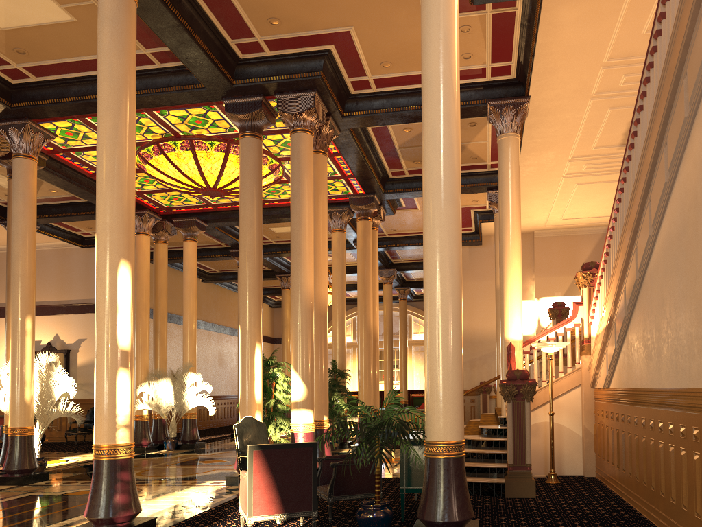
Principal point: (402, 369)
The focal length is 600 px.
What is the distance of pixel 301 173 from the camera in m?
9.05

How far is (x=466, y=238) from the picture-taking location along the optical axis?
1845cm

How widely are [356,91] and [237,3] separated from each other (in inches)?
102

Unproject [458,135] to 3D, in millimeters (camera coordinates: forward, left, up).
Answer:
(5363, -520, 2106)

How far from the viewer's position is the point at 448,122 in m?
5.29

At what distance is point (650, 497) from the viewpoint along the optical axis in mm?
5996

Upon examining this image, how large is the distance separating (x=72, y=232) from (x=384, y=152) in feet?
34.7

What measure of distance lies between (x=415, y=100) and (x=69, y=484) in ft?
26.9

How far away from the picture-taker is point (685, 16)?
459 cm

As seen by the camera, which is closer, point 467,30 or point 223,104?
point 467,30

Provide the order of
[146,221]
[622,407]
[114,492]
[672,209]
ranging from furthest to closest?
[146,221] > [622,407] > [114,492] > [672,209]

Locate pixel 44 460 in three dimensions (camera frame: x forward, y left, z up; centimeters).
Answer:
(1045, 618, -159)

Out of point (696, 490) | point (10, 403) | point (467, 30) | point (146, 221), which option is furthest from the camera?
point (146, 221)

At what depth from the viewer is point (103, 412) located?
567 cm

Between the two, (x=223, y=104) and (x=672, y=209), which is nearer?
(x=672, y=209)

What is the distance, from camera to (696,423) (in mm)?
4655

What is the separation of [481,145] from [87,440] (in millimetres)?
14689

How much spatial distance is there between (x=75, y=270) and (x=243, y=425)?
1457 cm

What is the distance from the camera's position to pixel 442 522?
5079 mm

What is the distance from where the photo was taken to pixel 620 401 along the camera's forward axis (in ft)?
24.1

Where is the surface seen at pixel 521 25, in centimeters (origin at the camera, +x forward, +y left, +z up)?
(792, -158, 457)

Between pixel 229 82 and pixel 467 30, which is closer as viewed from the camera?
pixel 467 30

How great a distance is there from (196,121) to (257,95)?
2067 mm
